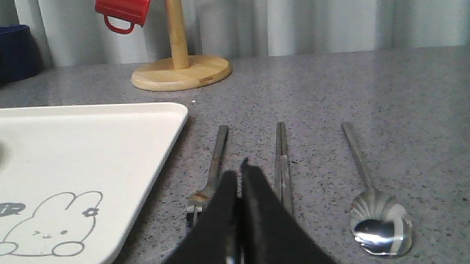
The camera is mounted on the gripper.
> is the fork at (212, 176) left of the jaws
yep
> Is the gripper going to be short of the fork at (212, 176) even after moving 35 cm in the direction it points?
nope
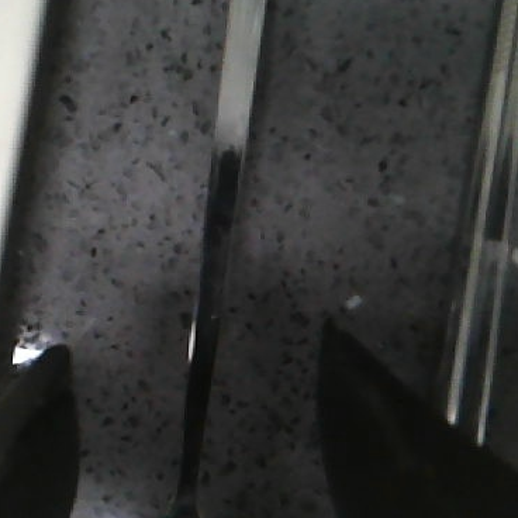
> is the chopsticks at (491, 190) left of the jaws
nope
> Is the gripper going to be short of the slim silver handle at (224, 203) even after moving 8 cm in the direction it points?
nope
